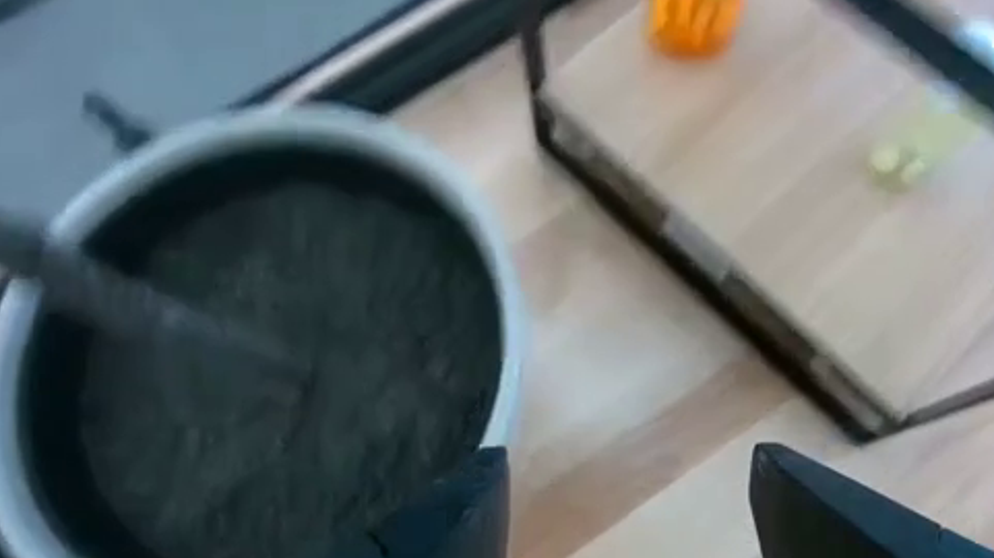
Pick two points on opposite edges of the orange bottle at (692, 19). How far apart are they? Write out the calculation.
Actual size ~ 3.7 cm
Edges: (649, 19), (738, 19)
Size in the image = 738 - 649 = 89 px
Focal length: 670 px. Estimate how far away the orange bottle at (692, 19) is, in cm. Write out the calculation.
Depth = focal length * actual size / size in the image = 670 * 3.7 / 89 = 27.9 cm
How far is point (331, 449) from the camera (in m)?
0.175
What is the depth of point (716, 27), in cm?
27.5
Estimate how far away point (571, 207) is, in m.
0.317
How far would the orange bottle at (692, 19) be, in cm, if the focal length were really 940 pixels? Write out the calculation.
Depth = focal length * actual size / size in the image = 940 * 3.7 / 89 = 39.1 cm
